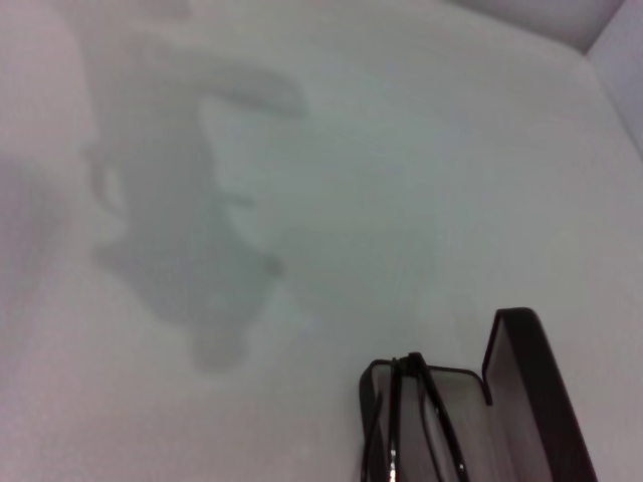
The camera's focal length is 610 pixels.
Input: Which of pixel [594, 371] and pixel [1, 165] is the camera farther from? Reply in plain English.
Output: Of pixel [594, 371] and pixel [1, 165], the camera is farther from pixel [594, 371].
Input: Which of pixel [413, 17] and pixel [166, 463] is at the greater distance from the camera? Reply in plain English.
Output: Between pixel [413, 17] and pixel [166, 463], the more distant from the lens is pixel [413, 17].
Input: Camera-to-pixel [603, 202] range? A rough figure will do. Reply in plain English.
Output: From the lens, pixel [603, 202] is about 50 cm away.
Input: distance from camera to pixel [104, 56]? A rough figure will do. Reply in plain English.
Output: Pixel [104, 56] sits 38 cm from the camera.
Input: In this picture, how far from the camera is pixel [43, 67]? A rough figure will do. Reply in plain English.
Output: Pixel [43, 67] lies at roughly 36 cm from the camera.
